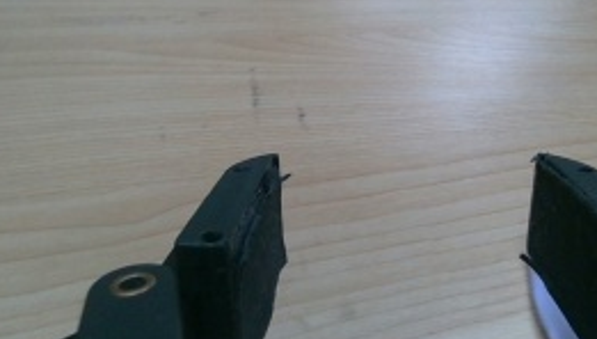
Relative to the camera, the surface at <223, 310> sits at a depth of 73 millimeters.
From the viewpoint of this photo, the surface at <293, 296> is 180 millimeters away.
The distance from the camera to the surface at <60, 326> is 172 millimeters.
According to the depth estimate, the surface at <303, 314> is 175 millimeters from the camera.
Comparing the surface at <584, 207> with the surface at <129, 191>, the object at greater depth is the surface at <129, 191>.
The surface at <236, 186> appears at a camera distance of 89 millimeters.
